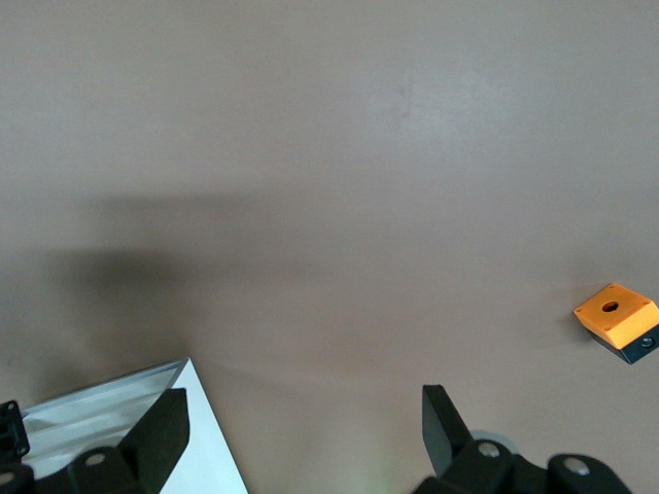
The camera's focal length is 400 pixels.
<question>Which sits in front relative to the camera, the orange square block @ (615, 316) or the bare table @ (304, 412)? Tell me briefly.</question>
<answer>The orange square block is closer.</answer>
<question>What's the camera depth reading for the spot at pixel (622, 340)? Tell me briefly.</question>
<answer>Estimated at 524 mm.</answer>
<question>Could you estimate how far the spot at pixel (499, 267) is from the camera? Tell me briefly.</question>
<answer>About 576 mm from the camera.</answer>
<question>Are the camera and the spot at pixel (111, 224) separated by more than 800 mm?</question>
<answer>Nope</answer>
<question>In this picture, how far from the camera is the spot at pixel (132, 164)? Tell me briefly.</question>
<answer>Estimated at 532 mm.</answer>
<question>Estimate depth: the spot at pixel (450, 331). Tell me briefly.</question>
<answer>600 mm from the camera.</answer>
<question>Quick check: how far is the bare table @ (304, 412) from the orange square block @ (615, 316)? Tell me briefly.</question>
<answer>Close to 470 mm.</answer>
